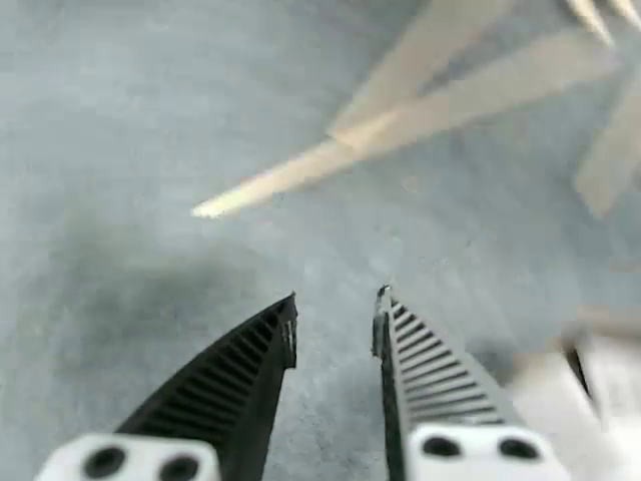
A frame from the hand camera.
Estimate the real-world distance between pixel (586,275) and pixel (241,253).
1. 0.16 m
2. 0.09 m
1

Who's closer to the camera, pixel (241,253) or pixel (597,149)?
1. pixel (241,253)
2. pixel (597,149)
2

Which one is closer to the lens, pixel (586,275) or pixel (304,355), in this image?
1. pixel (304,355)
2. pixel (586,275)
2

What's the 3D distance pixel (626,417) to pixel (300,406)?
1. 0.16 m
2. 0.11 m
1

